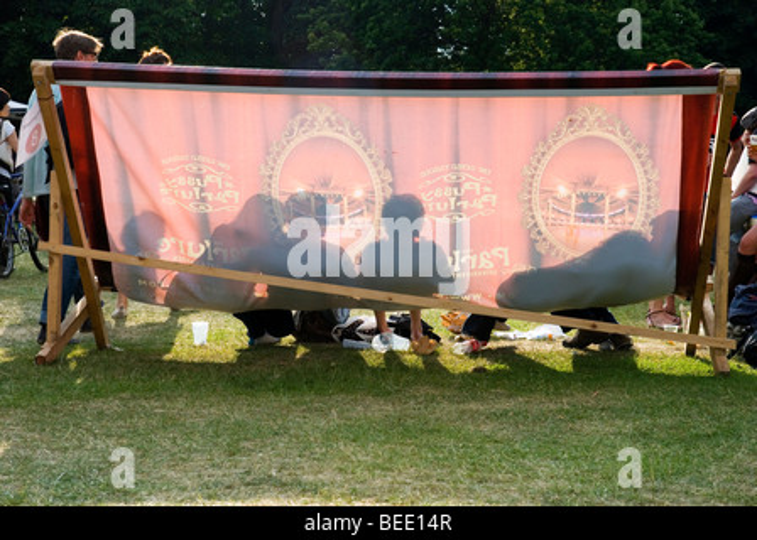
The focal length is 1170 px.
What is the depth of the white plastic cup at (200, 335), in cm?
764.1
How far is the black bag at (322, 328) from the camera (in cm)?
764.8
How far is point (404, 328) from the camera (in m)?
7.750
